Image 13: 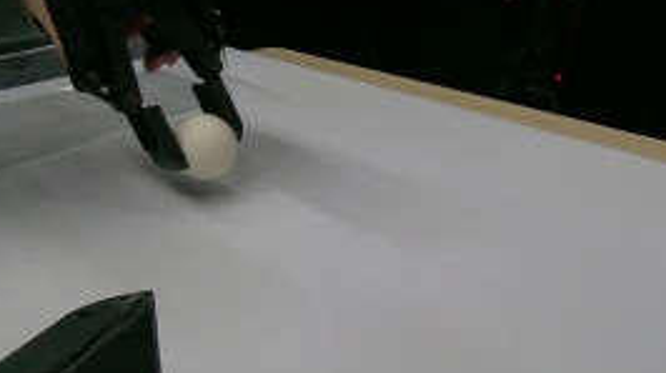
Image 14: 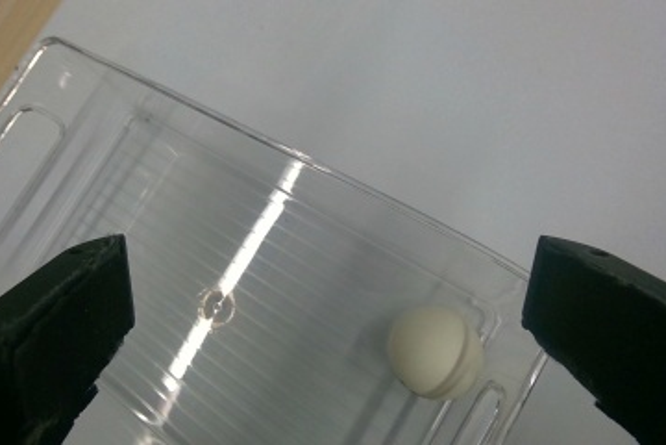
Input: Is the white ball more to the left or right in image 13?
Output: left
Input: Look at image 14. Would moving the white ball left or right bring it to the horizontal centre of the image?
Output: left
